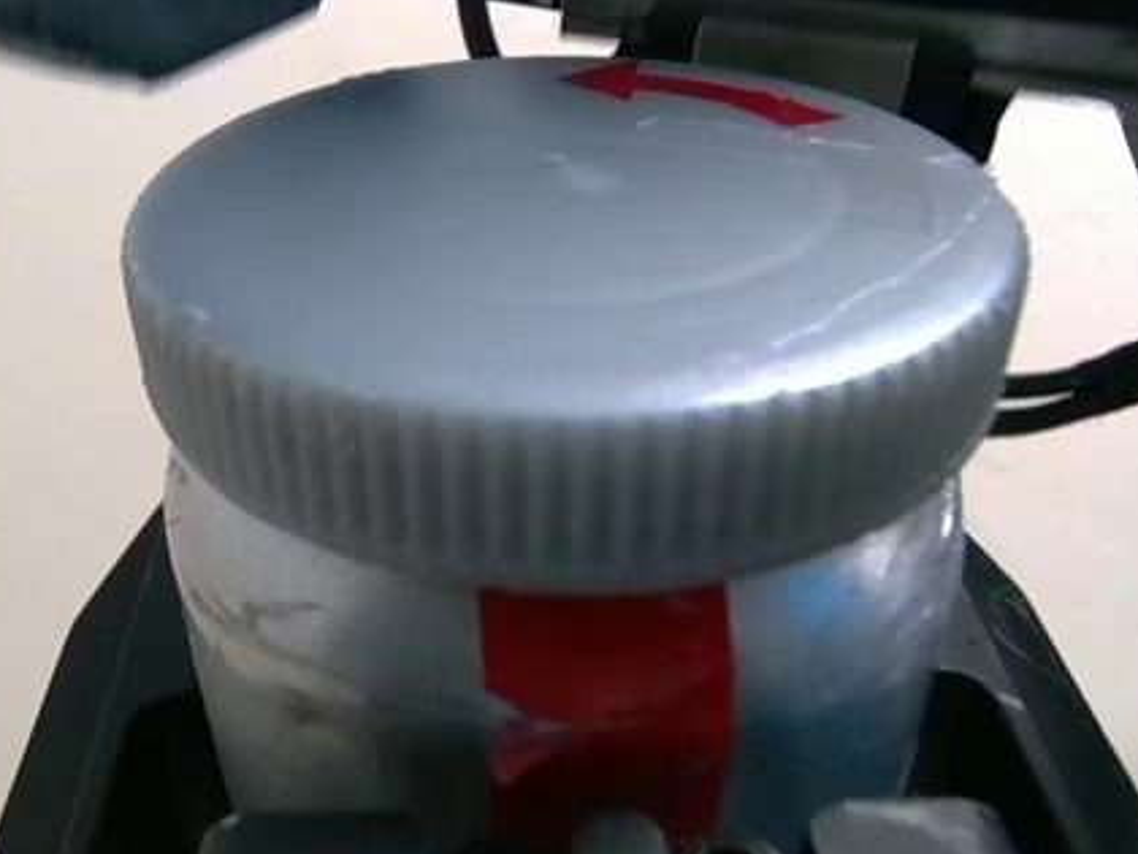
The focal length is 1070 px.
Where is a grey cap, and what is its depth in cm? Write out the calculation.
Position in the image: (540, 323)
Endpoints: (134, 323), (1014, 323)
Size in pixels = 1014 - 134 = 880 px
Actual size ≈ 5.3 cm
Depth = focal length · actual size / size in pixels = 1070 · 5.3 / 880 = 6.4 cm
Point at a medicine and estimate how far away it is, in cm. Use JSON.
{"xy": [578, 378], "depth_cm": 5.6}
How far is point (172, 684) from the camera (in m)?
0.085
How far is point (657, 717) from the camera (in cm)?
6.5
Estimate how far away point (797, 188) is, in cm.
7.4
